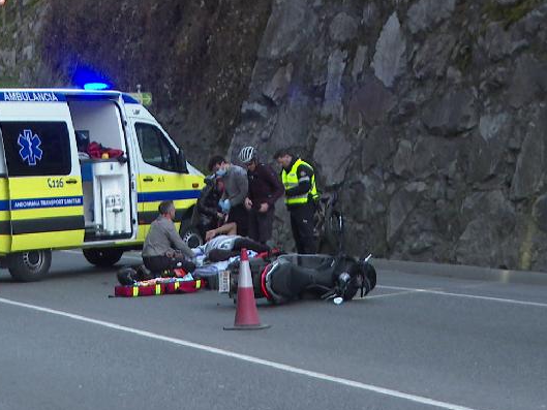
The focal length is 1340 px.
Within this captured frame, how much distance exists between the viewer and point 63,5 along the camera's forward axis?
114ft

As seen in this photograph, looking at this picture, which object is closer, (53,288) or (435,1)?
(53,288)

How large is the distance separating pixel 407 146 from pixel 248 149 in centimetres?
287

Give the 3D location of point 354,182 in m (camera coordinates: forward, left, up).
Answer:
(21.96, -1.32, 0.37)

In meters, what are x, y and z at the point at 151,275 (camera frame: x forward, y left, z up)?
(16.63, 1.52, -0.88)

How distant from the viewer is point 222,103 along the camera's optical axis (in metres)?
26.6

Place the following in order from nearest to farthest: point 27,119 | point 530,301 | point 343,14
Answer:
1. point 530,301
2. point 27,119
3. point 343,14

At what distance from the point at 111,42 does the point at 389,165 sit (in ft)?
40.4

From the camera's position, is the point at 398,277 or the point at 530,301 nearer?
the point at 530,301

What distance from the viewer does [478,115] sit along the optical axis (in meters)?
19.5

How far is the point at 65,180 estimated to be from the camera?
1855 cm

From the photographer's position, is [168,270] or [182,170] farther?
[182,170]

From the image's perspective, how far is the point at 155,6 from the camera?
2981 centimetres

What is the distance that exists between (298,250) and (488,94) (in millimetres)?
3582

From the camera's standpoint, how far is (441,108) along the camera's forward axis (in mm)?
20215

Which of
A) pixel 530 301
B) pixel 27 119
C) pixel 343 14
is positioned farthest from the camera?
pixel 343 14

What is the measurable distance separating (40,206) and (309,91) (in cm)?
686

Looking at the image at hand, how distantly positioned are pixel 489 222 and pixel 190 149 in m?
9.68

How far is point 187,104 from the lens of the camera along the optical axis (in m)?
27.8

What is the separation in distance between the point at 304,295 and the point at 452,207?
5.03 metres

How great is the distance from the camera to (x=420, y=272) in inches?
766

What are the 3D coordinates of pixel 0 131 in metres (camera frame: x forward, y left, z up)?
(17.95, 3.69, 0.99)

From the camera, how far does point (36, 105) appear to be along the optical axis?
18.5 m
